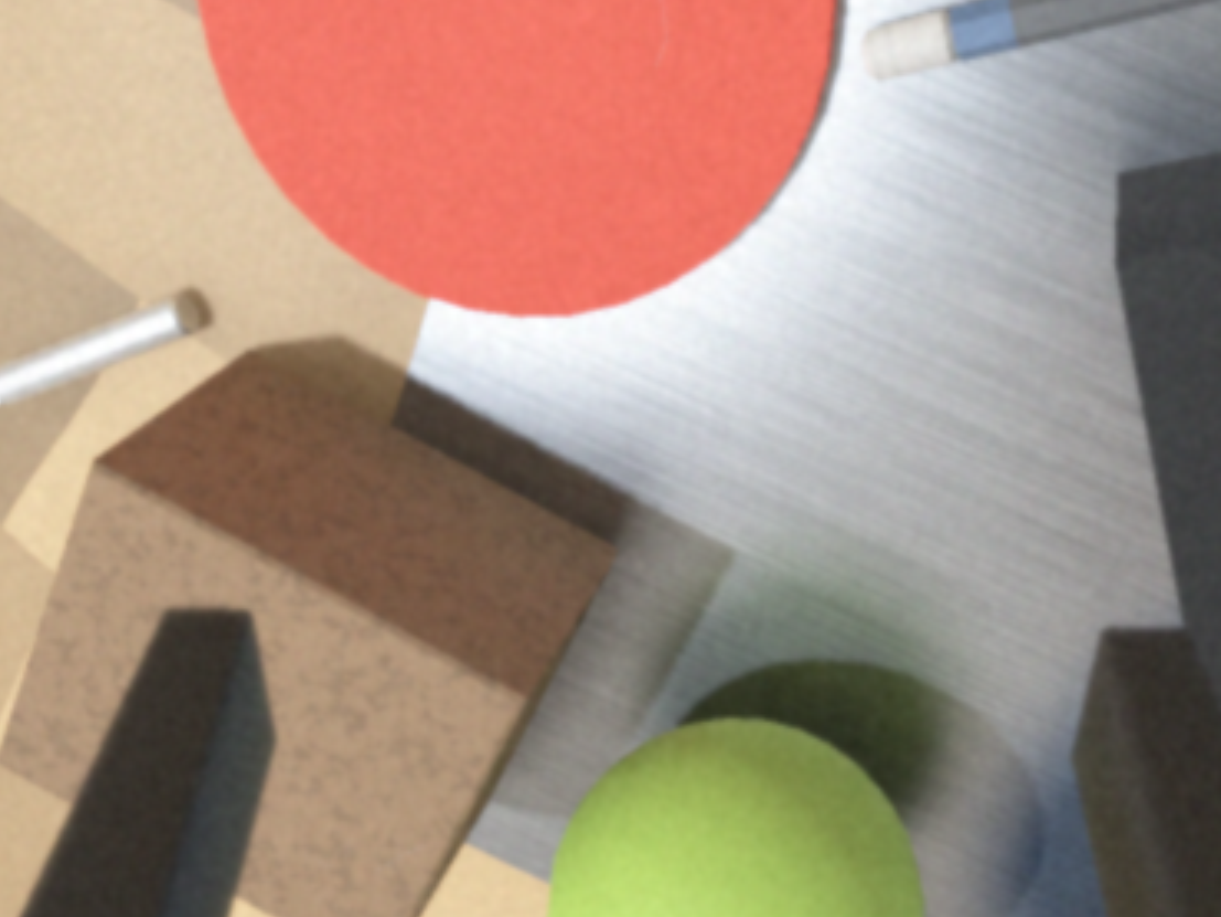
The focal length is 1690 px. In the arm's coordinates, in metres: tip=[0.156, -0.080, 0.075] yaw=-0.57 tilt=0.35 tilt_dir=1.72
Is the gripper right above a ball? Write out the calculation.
Ball: at (736, 915)
Going straight down, the gripper lands at: (935, 138)
Gap right in the picture ≈ -0.014 m
Gap up in the picture ≈ -0.096 m
Picture right, in the arm's axes = (cos(yaw), sin(yaw)) = (cos(-0.57), sin(-0.57)) = (0.842, -0.540)
Picture up, in the arm's axes = (-sin(yaw), cos(yaw)) = (0.540, 0.842)
Move = gap right · picture right + gap up · picture up = -0.014 · (0.842, -0.540) + (-0.096) · (0.540, 0.842) = (-0.064, -0.073) m
New position = tip + move = (0.156, -0.080) + (-0.064, -0.073) = (0.092, -0.153) m
Length of the move = √((-0.064)² + (-0.073)²) = 0.097 m
Lined up (within 0.02 m)? 0.097 ≥ 0.02, so no
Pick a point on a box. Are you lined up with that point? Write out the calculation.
Box: at (352, 627)
Going straight down, the gripper lands at: (935, 138)
Gap right in the picture ≈ -0.069 m
Gap up in the picture ≈ -0.061 m
Picture right, in the arm's axes = (cos(yaw), sin(yaw)) = (cos(-0.57), sin(-0.57)) = (0.842, -0.540)
Picture up, in the arm's axes = (-sin(yaw), cos(yaw)) = (0.540, 0.842)
Move = gap right · picture right + gap up · picture up = -0.069 · (0.842, -0.540) + (-0.061) · (0.540, 0.842) = (-0.091, -0.014) m
New position = tip + move = (0.156, -0.080) + (-0.091, -0.014) = (0.065, -0.094) m
Length of the move = √((-0.091)² + (-0.014)²) = 0.092 m
Lined up (within 0.02 m)? 0.092 ≥ 0.02, so no
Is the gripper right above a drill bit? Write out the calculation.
Drill bit: at (11, 382)
Going straight down, the gripper lands at: (935, 138)
Gap right in the picture ≈ -0.147 m
Gap up in the picture ≈ -0.049 m
Picture right, in the arm's axes = (cos(yaw), sin(yaw)) = (cos(-0.57), sin(-0.57)) = (0.842, -0.540)
Picture up, in the arm's axes = (-sin(yaw), cos(yaw)) = (0.540, 0.842)
Move = gap right · picture right + gap up · picture up = -0.147 · (0.842, -0.540) + (-0.049) · (0.540, 0.842) = (-0.150, 0.038) m
New position = tip + move = (0.156, -0.080) + (-0.150, 0.038) = (0.006, -0.042) m
Length of the move = √((-0.150)² + 0.038²) = 0.155 m
Lined up (within 0.02 m)? 0.155 ≥ 0.02, so no
